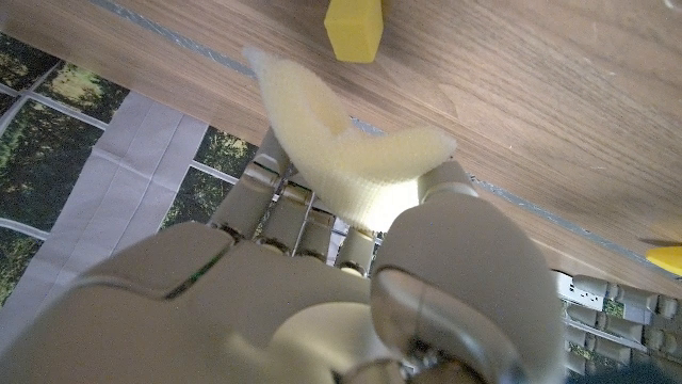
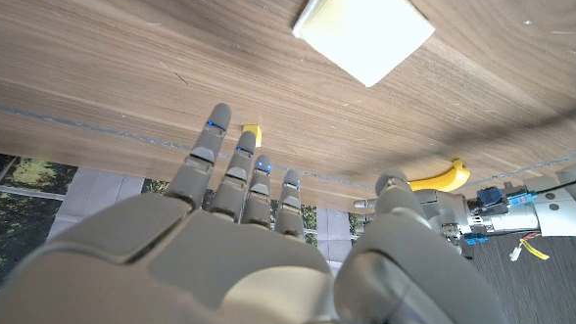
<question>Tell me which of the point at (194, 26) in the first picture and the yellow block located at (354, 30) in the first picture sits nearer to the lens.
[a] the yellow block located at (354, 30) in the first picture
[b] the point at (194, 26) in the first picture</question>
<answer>[a]</answer>
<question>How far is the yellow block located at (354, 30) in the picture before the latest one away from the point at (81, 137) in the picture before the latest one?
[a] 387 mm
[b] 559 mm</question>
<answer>[b]</answer>
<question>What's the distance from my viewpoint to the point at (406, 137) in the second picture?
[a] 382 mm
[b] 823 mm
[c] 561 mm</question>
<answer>[a]</answer>
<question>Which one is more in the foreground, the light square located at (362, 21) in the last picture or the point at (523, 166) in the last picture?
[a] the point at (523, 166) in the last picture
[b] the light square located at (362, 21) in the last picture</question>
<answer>[b]</answer>
